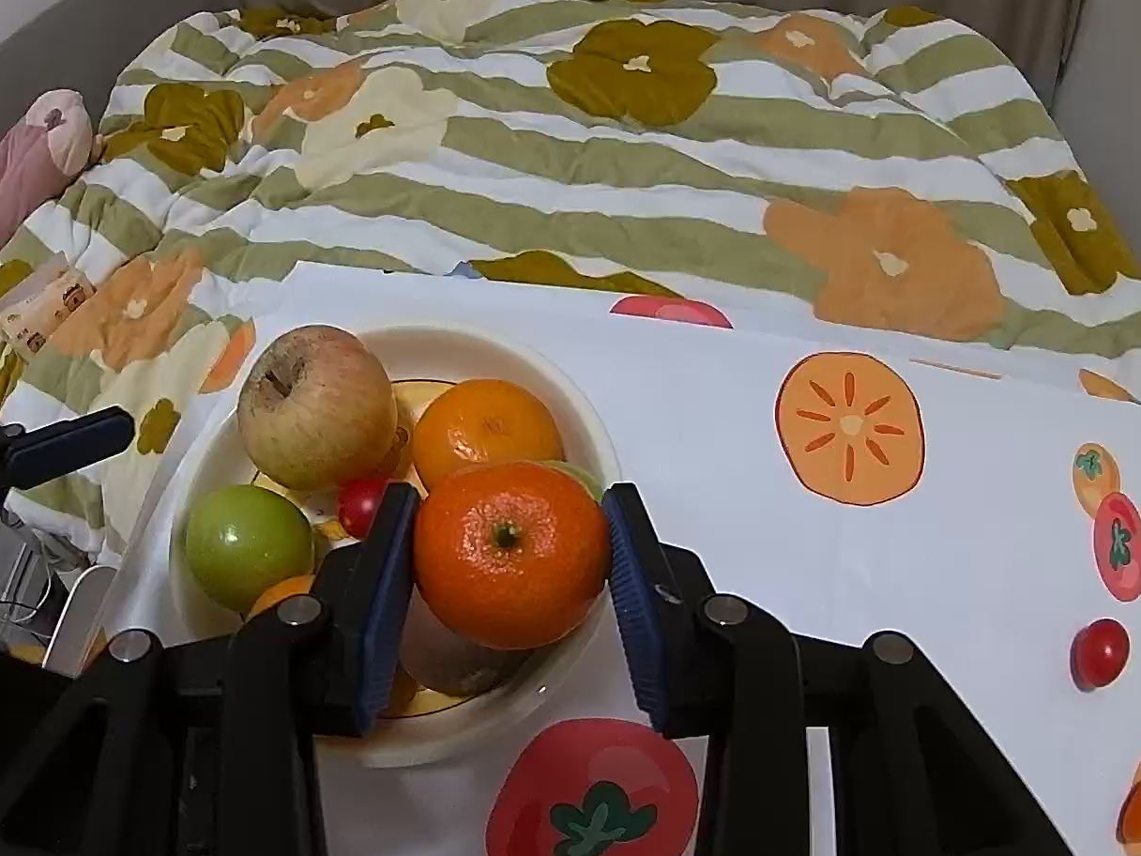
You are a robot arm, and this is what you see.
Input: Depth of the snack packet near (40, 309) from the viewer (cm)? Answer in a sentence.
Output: The snack packet near (40, 309) sits about 60.4 cm away.
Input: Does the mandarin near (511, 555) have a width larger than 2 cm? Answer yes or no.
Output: yes
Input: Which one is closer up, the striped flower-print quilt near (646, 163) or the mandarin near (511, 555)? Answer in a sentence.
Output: I'd say the mandarin.
